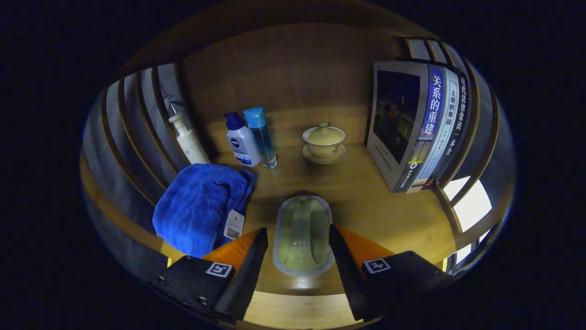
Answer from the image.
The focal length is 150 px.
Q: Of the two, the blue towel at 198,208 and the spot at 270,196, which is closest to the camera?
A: The blue towel at 198,208.
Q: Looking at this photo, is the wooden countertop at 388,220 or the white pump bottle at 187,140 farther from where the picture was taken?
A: The white pump bottle.
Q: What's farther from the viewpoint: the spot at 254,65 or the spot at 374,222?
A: The spot at 254,65.
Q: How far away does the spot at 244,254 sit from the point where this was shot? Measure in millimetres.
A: Approx. 92 millimeters.
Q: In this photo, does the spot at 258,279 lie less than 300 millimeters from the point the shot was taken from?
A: Yes.
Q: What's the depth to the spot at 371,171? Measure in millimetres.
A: Approx. 280 millimeters.
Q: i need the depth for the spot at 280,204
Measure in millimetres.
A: Approx. 246 millimeters.
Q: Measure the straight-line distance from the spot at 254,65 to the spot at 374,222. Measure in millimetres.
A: Approx. 404 millimeters.
